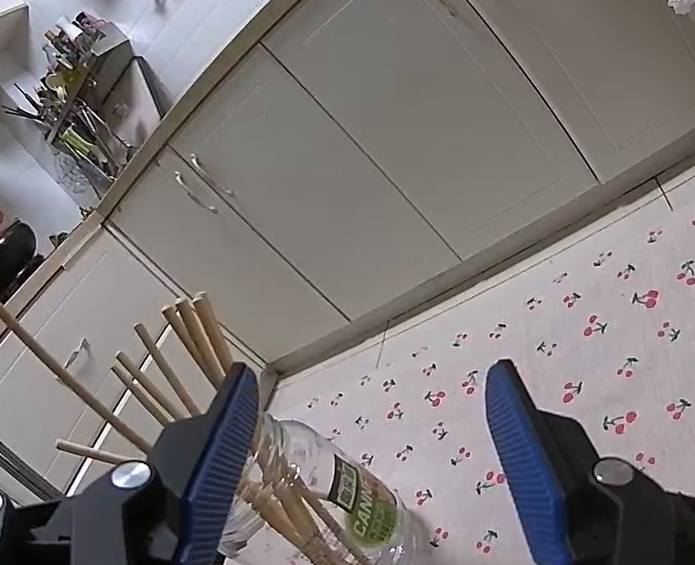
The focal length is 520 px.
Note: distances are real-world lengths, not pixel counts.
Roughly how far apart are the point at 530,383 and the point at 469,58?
2.526 ft

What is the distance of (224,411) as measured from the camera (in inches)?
4.09

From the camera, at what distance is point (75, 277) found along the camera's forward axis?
4.116 ft

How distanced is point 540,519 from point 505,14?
930mm

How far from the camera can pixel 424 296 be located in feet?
4.274

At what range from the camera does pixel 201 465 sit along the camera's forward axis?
0.286ft

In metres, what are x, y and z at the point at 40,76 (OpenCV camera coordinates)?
(-1.272, -0.812, 1.728)

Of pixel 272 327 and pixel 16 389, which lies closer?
pixel 16 389

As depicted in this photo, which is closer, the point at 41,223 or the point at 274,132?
the point at 274,132

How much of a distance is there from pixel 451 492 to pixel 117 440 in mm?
1111

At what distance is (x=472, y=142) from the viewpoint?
3.294ft

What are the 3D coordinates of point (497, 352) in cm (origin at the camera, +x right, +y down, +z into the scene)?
(10.0, 4.8, 33.7)

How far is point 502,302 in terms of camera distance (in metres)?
1.101

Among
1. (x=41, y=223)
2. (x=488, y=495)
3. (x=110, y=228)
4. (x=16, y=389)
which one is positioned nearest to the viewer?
(x=488, y=495)

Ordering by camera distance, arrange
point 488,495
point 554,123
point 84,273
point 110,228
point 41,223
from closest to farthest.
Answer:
1. point 488,495
2. point 554,123
3. point 84,273
4. point 110,228
5. point 41,223

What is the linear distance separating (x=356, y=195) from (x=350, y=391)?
773mm

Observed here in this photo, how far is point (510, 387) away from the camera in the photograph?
0.106 meters

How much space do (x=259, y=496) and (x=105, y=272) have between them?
4.215 feet

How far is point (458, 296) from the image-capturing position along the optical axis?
124.6 centimetres

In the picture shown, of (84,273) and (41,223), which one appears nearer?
(84,273)

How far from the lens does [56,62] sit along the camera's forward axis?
1.599 meters

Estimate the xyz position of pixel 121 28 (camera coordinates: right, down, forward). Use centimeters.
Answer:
(-81.4, -88.1, 155.4)

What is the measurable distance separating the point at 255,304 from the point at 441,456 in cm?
119.7
